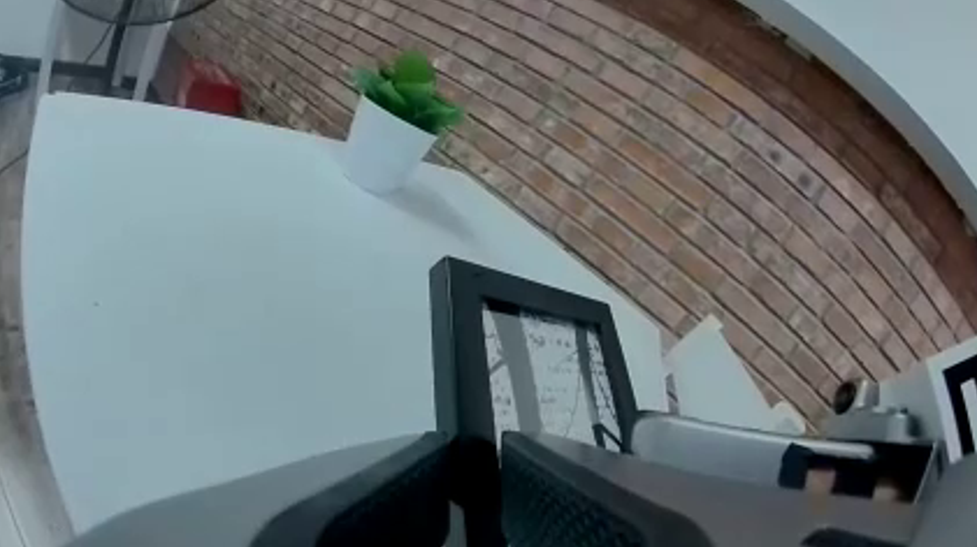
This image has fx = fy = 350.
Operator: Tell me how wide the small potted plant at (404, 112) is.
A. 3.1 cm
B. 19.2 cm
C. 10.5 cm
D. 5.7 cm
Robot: C
